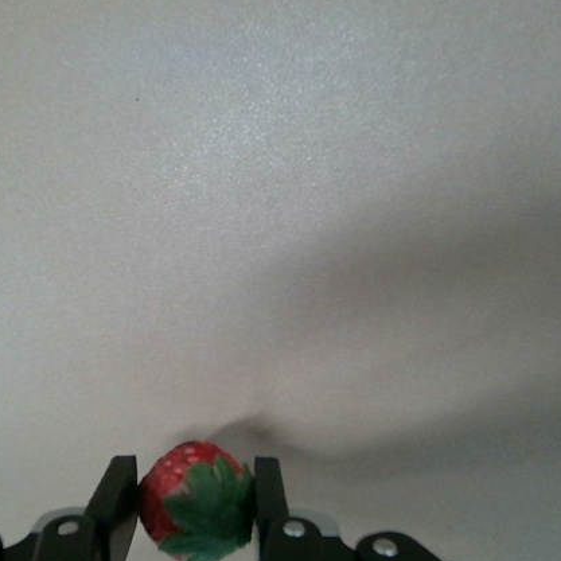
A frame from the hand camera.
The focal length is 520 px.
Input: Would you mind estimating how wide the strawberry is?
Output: about 1.3 inches
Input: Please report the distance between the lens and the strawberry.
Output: about 5.4 inches
